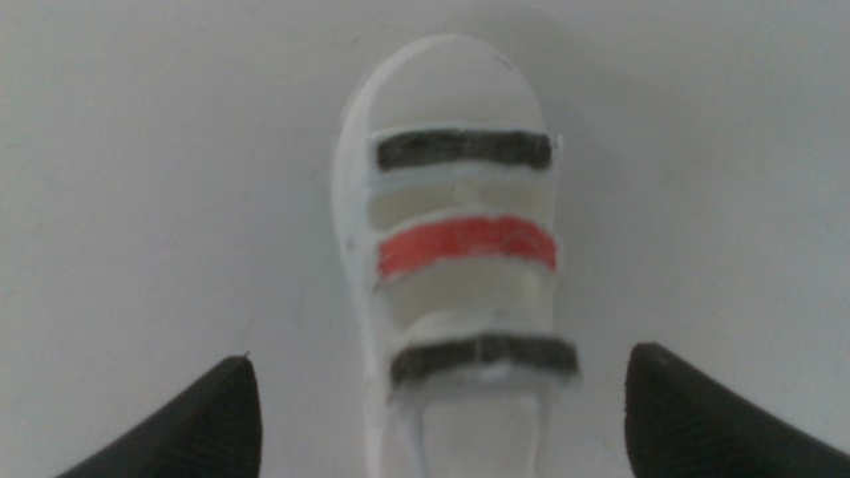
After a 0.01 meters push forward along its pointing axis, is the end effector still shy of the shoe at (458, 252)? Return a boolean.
true

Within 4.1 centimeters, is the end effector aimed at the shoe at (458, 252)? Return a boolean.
true

